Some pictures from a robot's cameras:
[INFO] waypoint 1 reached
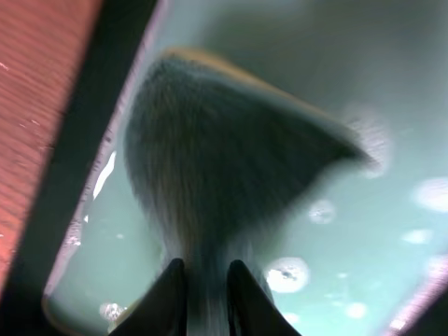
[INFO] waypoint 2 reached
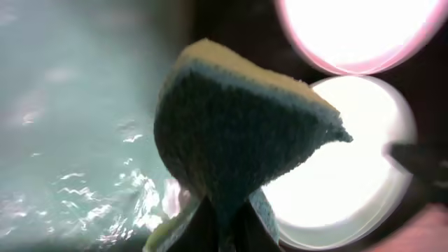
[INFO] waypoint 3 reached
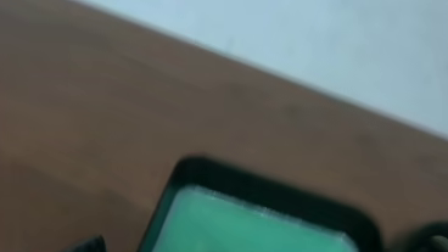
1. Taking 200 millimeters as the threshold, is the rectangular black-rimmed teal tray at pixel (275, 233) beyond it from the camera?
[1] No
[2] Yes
2
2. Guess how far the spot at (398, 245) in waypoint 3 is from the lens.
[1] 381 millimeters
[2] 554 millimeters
1
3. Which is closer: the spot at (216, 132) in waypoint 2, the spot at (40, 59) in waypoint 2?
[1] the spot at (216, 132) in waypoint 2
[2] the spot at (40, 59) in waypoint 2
1
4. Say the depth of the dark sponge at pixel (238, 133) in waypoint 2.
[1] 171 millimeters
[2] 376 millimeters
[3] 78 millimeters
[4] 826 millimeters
3
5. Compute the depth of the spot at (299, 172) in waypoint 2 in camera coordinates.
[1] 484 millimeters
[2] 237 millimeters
2
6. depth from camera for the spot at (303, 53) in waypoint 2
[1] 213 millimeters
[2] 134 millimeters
1
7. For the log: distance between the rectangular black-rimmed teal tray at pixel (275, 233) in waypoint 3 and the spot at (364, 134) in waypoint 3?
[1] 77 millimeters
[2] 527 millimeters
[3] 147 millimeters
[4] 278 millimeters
4
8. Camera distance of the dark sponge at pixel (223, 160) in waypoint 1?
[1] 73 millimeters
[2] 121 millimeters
2
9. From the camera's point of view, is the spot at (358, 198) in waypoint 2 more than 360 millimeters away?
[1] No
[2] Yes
1
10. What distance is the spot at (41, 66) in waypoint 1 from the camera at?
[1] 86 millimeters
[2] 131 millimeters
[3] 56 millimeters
2
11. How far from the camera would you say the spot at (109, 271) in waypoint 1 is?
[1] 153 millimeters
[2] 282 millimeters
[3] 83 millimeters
1
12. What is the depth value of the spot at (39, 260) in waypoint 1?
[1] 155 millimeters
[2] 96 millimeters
1
